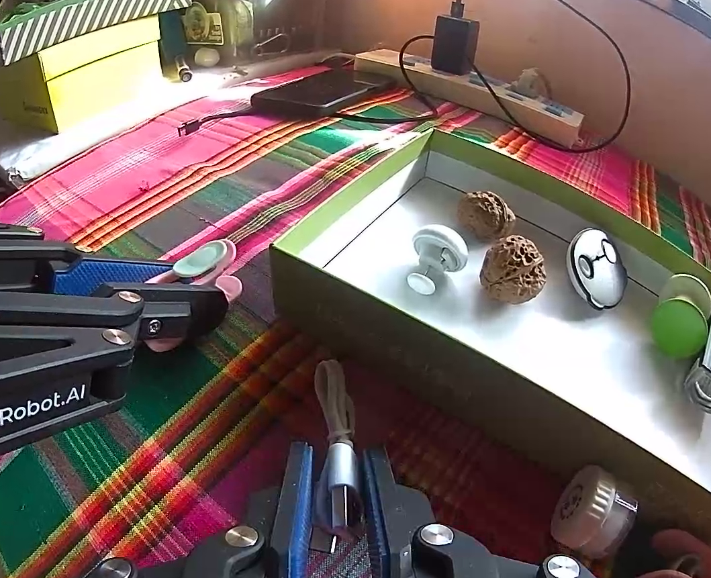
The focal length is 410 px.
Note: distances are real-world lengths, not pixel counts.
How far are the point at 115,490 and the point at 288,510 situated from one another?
0.071 meters

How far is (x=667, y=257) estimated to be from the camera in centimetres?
18.5

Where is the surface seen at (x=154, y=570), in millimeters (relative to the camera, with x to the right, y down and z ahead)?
(-40, 54, 60)

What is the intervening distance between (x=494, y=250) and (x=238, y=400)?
119 mm

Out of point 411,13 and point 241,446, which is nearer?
point 241,446

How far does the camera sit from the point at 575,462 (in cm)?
11.4

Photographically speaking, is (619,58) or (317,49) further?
(317,49)

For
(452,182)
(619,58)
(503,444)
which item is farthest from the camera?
(619,58)

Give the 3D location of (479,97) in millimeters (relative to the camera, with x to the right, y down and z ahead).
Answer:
(126, -199, 377)

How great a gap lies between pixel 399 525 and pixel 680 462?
0.476ft

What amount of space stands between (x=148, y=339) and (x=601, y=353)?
0.185 metres

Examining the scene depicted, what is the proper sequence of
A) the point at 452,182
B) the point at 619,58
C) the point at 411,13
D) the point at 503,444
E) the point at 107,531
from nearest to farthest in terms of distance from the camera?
the point at 107,531 → the point at 503,444 → the point at 452,182 → the point at 619,58 → the point at 411,13

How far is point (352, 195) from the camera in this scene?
0.177 m

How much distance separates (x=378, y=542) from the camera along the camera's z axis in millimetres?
71

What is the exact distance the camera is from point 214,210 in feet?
0.717

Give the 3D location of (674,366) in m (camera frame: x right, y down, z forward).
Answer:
(0.166, 0.032, 0.164)

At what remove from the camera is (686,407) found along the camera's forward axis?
147 millimetres

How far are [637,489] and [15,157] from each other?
51.2cm

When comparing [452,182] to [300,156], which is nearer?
[452,182]

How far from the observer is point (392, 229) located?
0.209 m

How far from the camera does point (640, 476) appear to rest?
0.099 m

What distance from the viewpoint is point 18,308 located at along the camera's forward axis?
7.1 centimetres

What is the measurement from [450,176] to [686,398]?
0.599 feet
